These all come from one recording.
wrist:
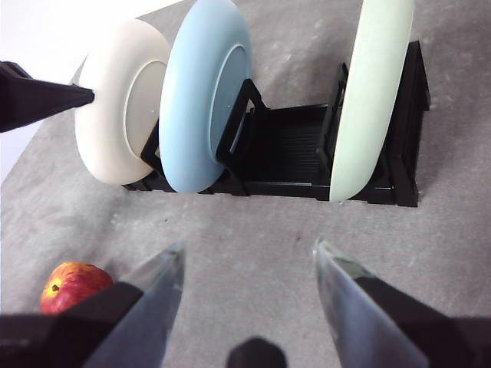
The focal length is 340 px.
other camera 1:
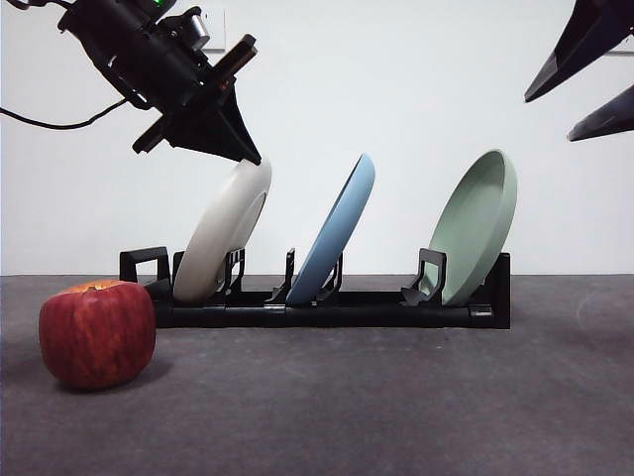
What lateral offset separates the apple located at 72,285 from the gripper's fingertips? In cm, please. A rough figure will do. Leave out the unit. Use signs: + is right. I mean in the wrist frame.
-20
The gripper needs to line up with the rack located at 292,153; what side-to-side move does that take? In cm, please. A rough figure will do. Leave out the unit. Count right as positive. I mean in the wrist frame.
5
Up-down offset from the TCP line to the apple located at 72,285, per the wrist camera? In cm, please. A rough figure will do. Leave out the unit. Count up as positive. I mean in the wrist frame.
-17
